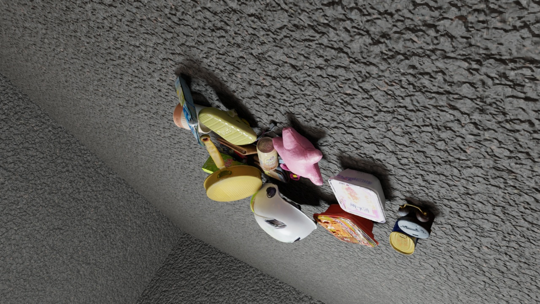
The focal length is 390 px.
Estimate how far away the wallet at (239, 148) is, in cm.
118.3
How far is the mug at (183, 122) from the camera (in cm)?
119.1
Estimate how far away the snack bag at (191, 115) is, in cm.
106.9
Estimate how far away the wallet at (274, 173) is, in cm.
126.8
